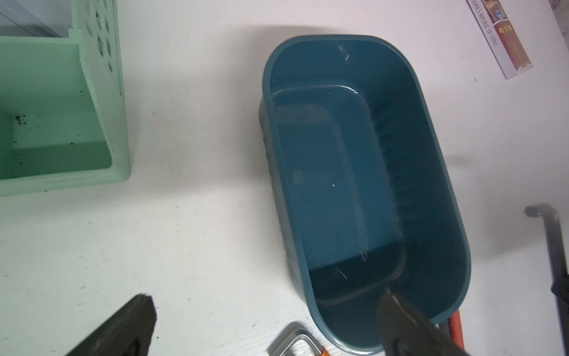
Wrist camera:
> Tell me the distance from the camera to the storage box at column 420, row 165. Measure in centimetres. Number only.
26.1
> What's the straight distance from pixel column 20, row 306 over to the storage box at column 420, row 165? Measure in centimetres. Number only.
36.6
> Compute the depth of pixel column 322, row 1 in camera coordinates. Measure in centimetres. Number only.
31.4
